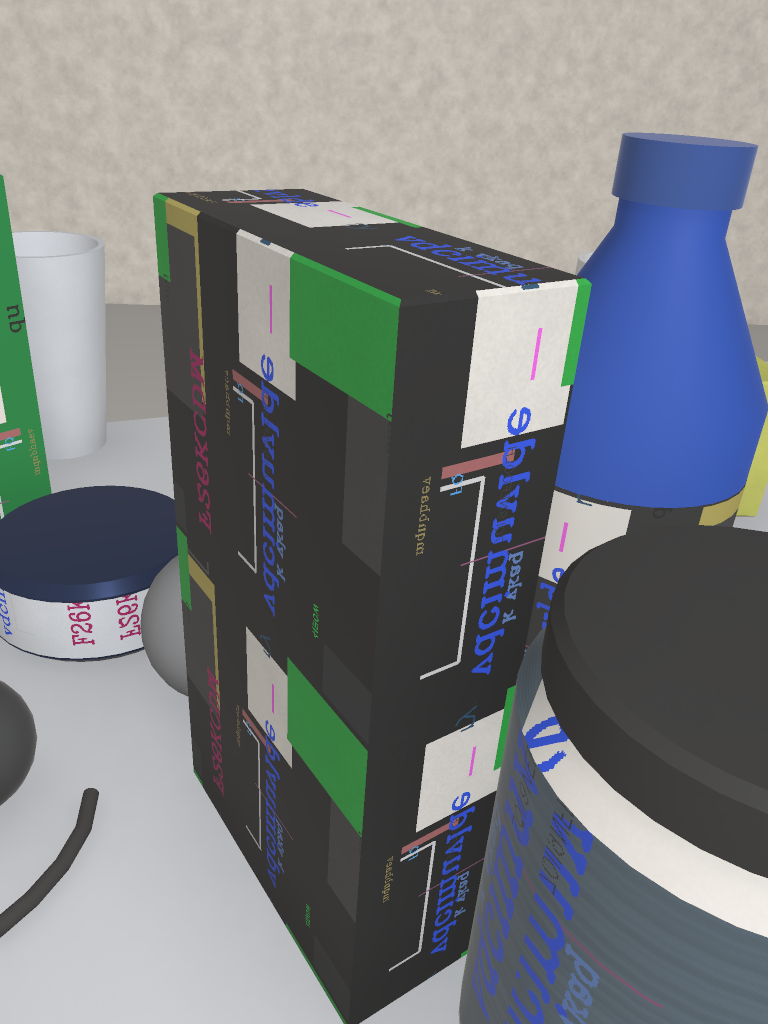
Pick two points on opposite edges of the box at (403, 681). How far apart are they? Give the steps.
Actual span ~ 18.6 cm
Edge pixels: (370, 210), (424, 980)
Apparent span = sqrt((424 - 370)**2 + (980 - 210)**2) = 772 px
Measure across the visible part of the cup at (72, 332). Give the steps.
Actual span ~ 12.1 cm
Edge pixels: (57, 231), (91, 452)
Apparent span = sqrt((91 - 57)**2 + (452 - 231)**2) = 224 px
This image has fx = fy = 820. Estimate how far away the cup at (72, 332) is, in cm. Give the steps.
Distance from the camera = focal length * actual span / apparent span = 820 * 12.1 / 224 = 44.3 cm
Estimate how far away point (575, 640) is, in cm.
13.4
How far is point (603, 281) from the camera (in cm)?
19.4
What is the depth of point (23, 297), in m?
0.40
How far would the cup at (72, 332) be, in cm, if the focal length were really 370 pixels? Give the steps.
Distance from the camera = focal length * actual span / apparent span = 370 * 12.1 / 224 = 20.0 cm
